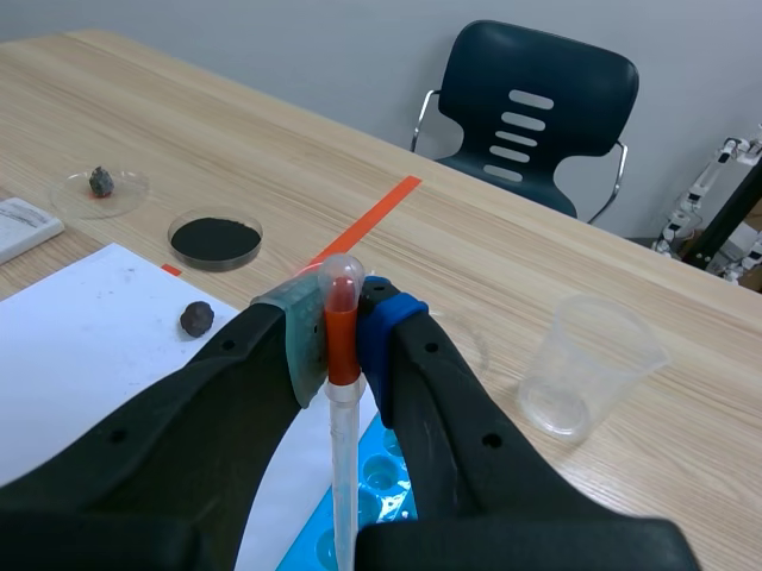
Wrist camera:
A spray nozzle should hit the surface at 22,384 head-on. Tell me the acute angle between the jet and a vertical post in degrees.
0

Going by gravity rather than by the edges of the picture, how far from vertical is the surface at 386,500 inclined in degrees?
87

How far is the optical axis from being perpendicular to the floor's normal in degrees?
42

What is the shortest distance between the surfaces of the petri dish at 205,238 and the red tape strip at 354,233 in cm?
5.2

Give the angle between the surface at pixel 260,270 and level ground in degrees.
0

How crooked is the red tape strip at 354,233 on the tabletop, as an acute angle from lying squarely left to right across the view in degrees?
60

